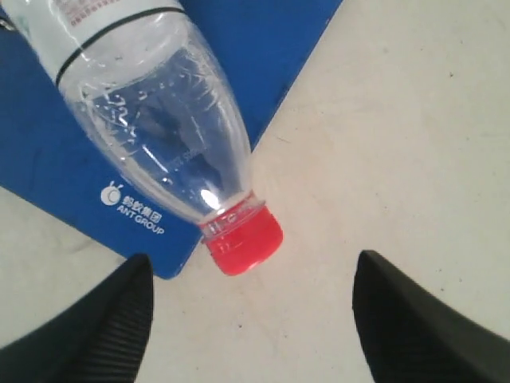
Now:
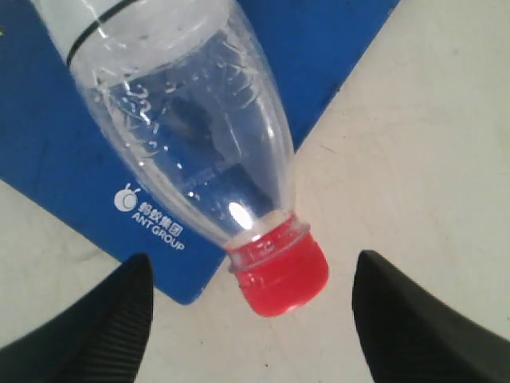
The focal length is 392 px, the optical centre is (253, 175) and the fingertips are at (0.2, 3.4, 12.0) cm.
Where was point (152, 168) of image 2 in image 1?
[132, 164]
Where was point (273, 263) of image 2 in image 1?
[236, 230]
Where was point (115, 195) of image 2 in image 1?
[101, 192]
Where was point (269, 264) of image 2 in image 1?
[233, 231]
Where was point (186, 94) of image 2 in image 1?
[156, 101]
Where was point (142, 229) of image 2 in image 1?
[126, 219]
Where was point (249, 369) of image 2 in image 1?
[225, 331]
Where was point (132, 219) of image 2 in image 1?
[117, 211]
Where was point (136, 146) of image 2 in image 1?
[117, 147]
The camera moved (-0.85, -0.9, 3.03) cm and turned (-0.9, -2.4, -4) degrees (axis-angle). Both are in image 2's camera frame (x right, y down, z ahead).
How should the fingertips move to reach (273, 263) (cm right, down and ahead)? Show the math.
In image 1: (236, 230)
Lens distortion: small
Corrected for the turn = (236, 230) rotated by (0.9, 2.4, 4) degrees = (249, 223)
Shift in y = 223 - 263 = -40 px
Pixels from centre = 223 - 175 = 48 px
Depth = (focal length × move down - pixels from centre × move ahead) / shift = (392 × (-0.9) - 48 × 3.03) / (-40) = (-352.8 - 145.44) / (-40) = -498.24 / (-40) = 12.5 cm
Right of the camera = (x - centre x) × depth / focal length = (273 - 253) × 12.5 / 392 = 0.6 cm
Down from the camera = (y - centre y) × depth / focal length = (263 - 175) × 12.5 / 392 = 2.8 cm
Offset = (right, down, depth) - fingertips = (0.6, 2.8, 12.5) - (0.2, 3.4, 12.0) = (0.4, -0.6, 0.5) cm
Would the fingertips close on that exact spot? maybe
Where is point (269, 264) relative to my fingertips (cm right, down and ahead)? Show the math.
In image 1: (233, 231)
Lens distortion: small
Corrected for the turn = (233, 231) rotated by (0.9, 2.4, 4) degrees = (246, 224)
Shift in y = 224 - 264 = -40 px
Pixels from centre = 224 - 175 = 49 px
Depth = (focal length × move down - pixels from centre × move ahead) / shift = (392 × (-0.9) - 49 × 3.03) / (-40) = (-352.8 - 148.47) / (-40) = -501.27 / (-40) = 12.5 cm
Right of the camera = (x - centre x) × depth / focal length = (269 - 253) × 12.5 / 392 = 0.5 cm
Down from the camera = (y - centre y) × depth / focal length = (264 - 175) × 12.5 / 392 = 2.8 cm
Offset = (right, down, depth) - fingertips = (0.5, 2.8, 12.5) - (0.2, 3.4, 12.0) = (0.3, -0.6, 0.5) cm
Would the fingertips close on that exact spot? maybe
